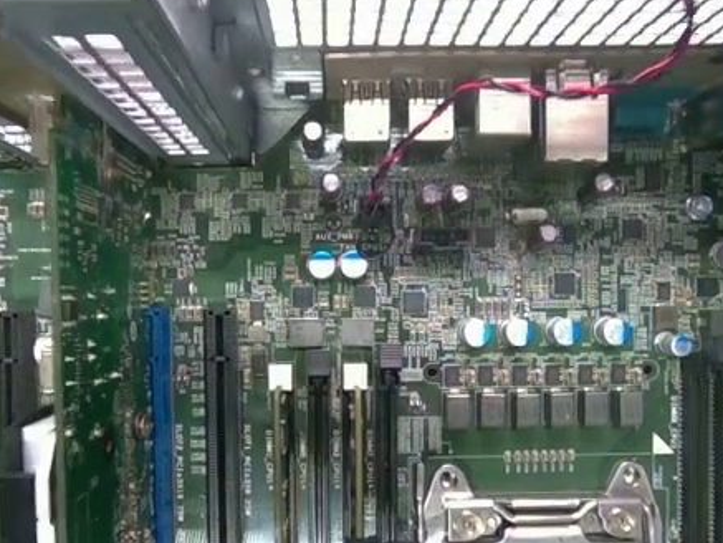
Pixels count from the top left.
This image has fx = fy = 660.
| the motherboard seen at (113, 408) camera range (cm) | 15.0 |
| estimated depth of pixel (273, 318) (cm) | 19.7 |
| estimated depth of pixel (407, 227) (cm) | 20.0 |
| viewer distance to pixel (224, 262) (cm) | 19.7 |
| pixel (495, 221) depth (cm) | 20.2 |
